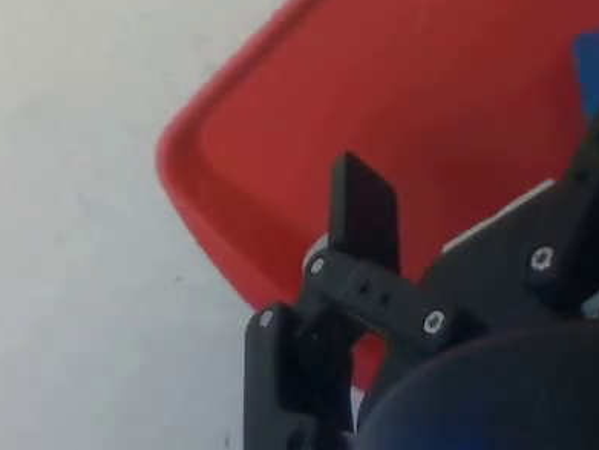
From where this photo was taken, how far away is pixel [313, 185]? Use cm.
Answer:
Roughly 40.5 cm from the viewpoint.
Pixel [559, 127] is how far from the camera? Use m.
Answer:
Its depth is about 0.368 m.
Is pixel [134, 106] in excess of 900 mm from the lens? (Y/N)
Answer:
N
